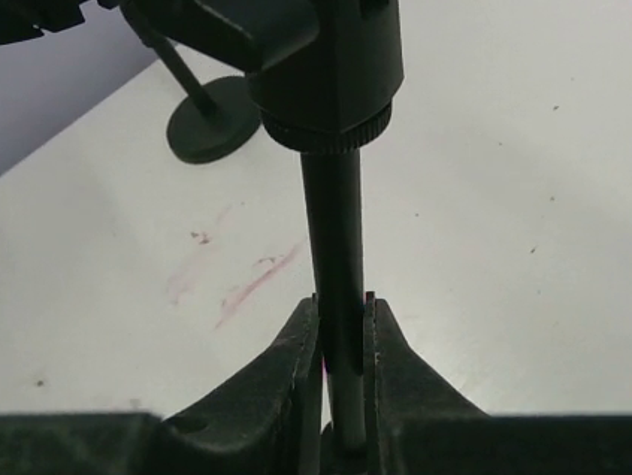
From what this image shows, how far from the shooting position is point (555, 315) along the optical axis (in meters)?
0.359

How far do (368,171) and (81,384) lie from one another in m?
0.292

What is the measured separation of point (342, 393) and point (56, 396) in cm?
42.8

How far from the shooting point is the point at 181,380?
45.2 centimetres

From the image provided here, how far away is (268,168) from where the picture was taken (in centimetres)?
54.7

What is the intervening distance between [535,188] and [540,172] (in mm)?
15

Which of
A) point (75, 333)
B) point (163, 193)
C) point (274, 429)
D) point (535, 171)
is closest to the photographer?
point (274, 429)

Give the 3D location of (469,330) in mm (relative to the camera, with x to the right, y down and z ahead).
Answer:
(101, 61, 378)

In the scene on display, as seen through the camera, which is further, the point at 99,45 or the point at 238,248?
the point at 99,45

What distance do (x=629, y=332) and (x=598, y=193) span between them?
0.348 feet

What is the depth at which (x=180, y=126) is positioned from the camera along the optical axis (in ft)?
2.016

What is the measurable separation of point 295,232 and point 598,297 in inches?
9.46

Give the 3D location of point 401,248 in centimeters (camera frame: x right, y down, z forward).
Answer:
(6.4, 0.8, 43.6)

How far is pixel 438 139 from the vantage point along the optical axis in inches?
18.95

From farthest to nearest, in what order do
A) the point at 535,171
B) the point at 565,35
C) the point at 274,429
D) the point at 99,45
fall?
the point at 99,45
the point at 565,35
the point at 535,171
the point at 274,429

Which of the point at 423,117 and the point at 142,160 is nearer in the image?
the point at 423,117

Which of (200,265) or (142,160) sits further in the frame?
(142,160)

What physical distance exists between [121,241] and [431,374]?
519 millimetres

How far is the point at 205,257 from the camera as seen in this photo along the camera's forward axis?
514mm

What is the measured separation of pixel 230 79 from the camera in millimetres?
623

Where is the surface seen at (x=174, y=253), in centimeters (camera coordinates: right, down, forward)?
(-12.5, 1.4, 53.3)

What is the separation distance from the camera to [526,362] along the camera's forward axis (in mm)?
351

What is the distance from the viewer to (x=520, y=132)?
45.1 centimetres
